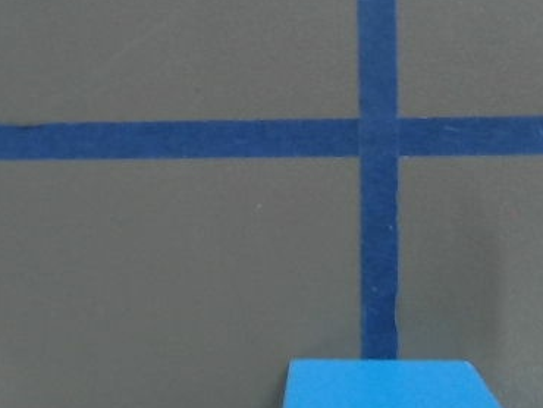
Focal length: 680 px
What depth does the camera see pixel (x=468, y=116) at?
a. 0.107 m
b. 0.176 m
b

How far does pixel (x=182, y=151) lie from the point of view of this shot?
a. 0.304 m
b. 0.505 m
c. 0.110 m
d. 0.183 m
d

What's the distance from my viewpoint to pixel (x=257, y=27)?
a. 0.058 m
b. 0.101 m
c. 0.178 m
c

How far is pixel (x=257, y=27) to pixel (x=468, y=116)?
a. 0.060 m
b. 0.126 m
a

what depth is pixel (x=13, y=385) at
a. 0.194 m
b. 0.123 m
a

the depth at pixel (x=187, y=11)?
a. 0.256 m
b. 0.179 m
b

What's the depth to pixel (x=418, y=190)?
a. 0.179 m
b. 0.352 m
a

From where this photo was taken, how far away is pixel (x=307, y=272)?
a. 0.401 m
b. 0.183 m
b

